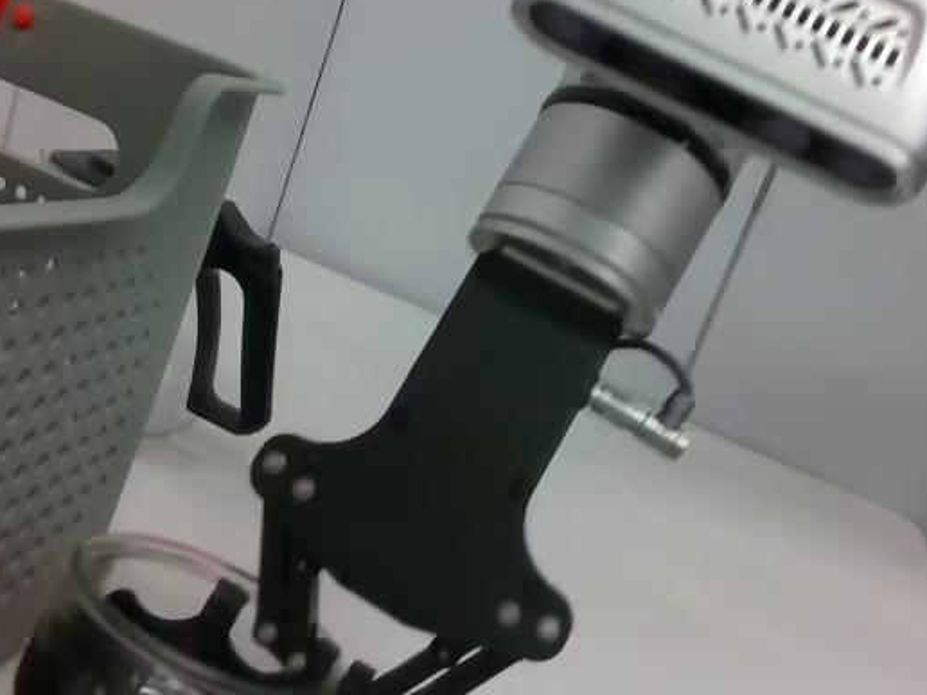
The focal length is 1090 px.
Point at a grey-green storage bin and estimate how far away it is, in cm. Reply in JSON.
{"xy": [9, 299], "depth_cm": 26.3}
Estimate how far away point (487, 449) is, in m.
0.268
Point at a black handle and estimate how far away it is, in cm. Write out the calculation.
Pixel: (247, 255)
Endpoints: (226, 429), (244, 220)
Size in the image = √((244 - 226)² + (429 - 220)²) = 210 px
Actual size ≈ 10.2 cm
Distance from the camera = focal length × actual size / size in the image = 1090 × 10.2 / 210 = 52.9 cm
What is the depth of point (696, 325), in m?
0.896
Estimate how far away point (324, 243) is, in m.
1.008
